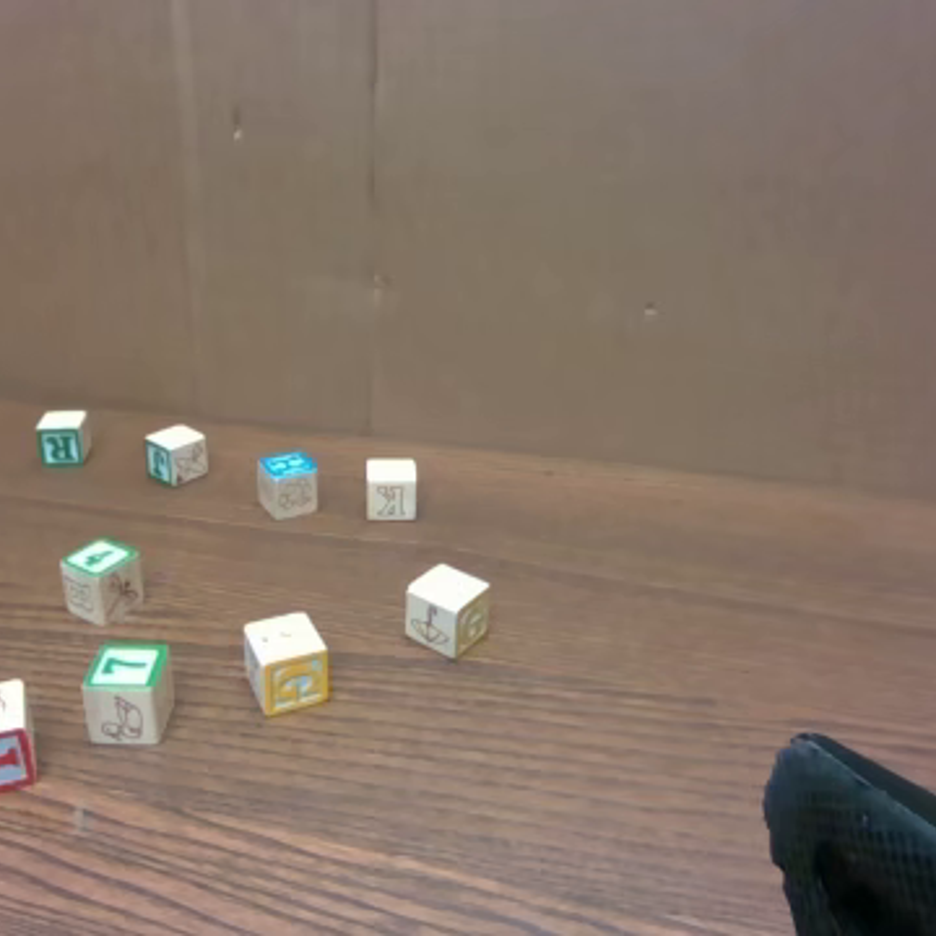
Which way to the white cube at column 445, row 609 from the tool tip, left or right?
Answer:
Right, I think.
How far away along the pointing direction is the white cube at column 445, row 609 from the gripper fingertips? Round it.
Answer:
About 0.26 meters along the axis.
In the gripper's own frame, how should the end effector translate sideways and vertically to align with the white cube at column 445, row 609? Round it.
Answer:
Move 0.04 meters right and 0.16 meters down.
